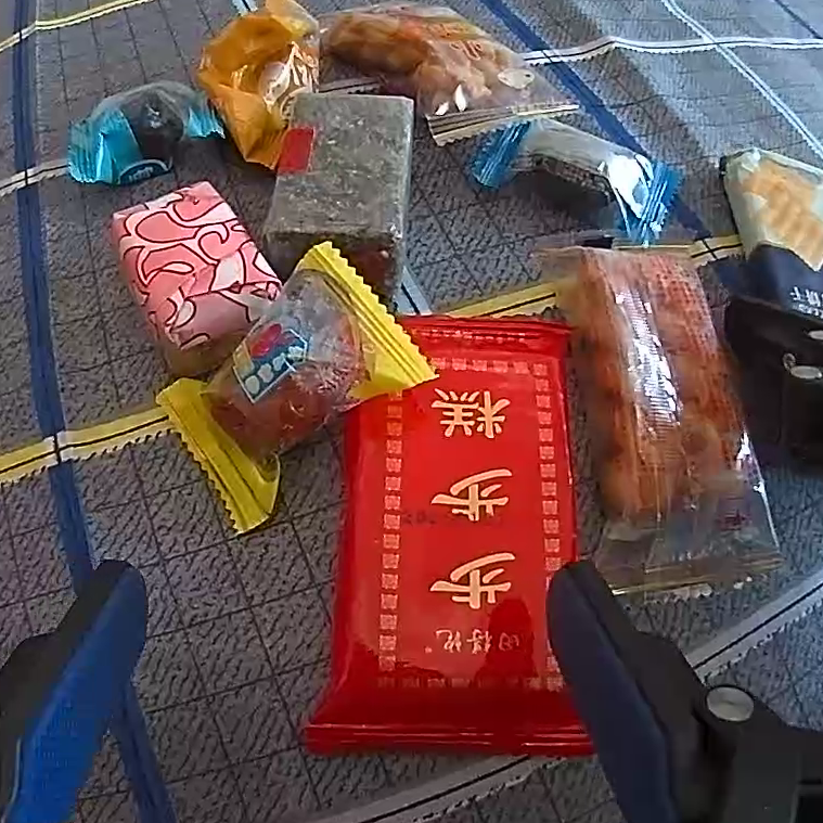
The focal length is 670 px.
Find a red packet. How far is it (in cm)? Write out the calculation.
Location: (460, 523)
Endpoints: (342, 534), (575, 536)
Size in the image = √((575 − 342)² + (536 − 534)²) = 233 px
Actual size ≈ 5.2 cm
Depth = focal length × actual size / size in the image = 670 × 5.2 / 233 = 15.0 cm
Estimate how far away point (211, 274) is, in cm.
15.9
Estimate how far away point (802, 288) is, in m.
0.169
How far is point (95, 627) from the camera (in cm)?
9.1
